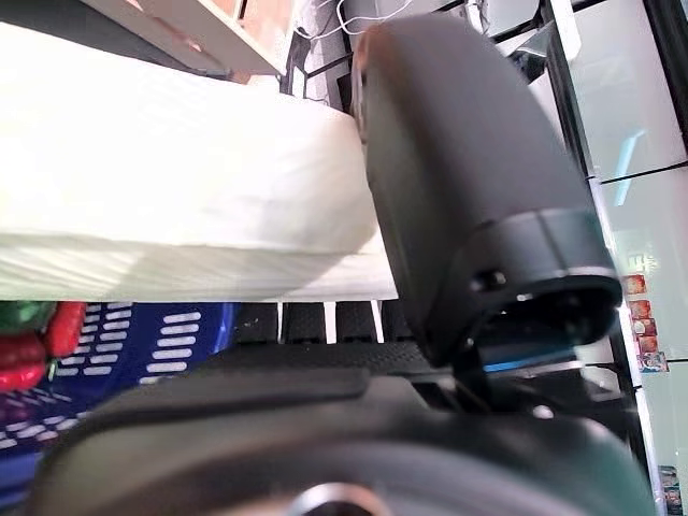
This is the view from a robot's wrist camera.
The segment joining the surface at column 216, row 188 and the surface at column 292, row 232 has a length of 1.0 inches.
From the viewpoint of this photo, the surface at column 292, row 232 is 3.8 inches away.
The distance from the camera to the surface at column 247, row 45 is 10.7 inches.
The Euclidean distance from the surface at column 117, row 110 to the surface at column 104, row 307 measures 16.3 inches.
